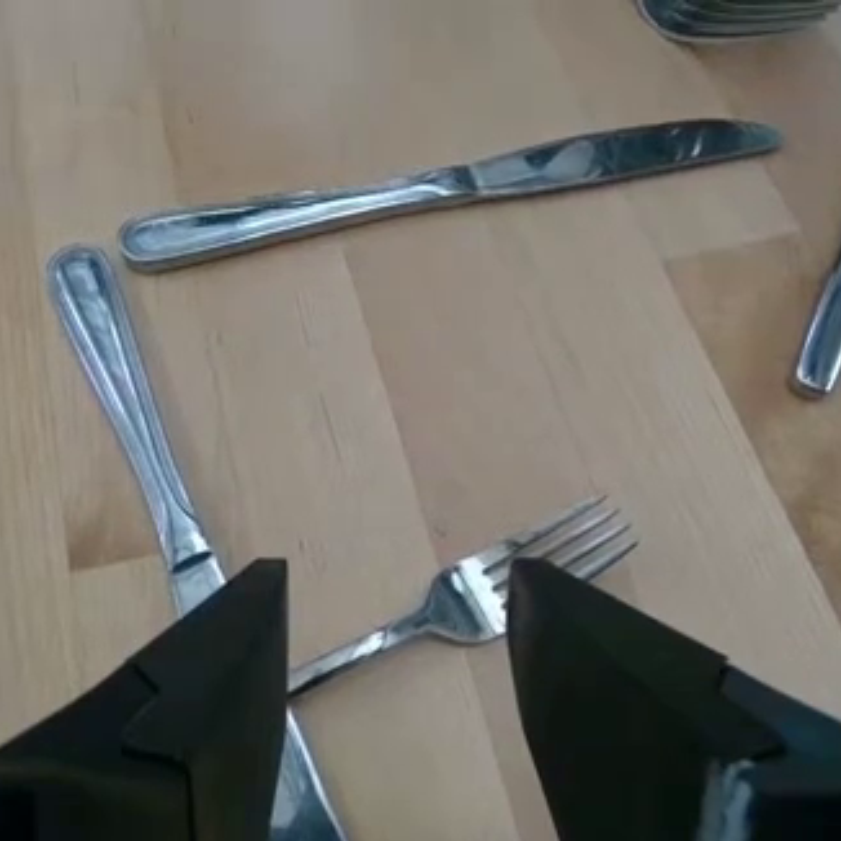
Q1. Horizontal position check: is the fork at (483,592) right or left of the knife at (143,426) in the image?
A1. Right.

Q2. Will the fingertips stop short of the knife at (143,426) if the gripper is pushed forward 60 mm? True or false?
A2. True.

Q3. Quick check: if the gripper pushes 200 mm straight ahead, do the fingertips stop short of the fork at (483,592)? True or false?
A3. False.

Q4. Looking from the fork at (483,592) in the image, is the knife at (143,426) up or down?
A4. Up.

